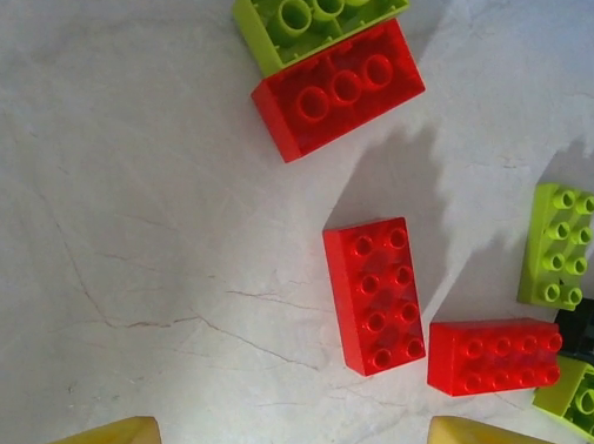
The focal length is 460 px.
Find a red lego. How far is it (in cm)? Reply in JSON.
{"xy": [371, 269], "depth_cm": 19.3}
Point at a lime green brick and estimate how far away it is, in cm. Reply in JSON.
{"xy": [585, 398], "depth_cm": 24.3}
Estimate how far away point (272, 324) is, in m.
0.20
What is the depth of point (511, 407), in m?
0.25
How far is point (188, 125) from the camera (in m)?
0.18
